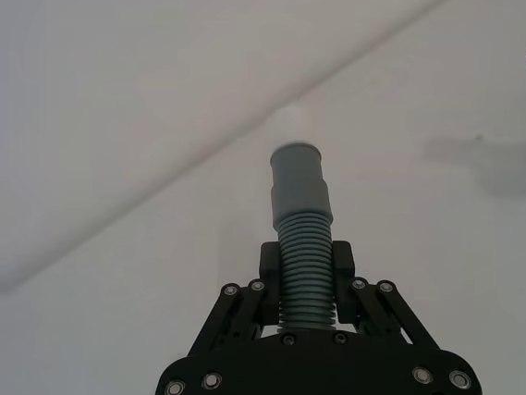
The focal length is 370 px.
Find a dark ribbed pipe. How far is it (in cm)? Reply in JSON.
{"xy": [304, 277], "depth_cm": 15.1}
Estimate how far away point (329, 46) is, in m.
0.39
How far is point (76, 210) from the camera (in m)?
0.28
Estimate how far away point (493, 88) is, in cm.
33.5
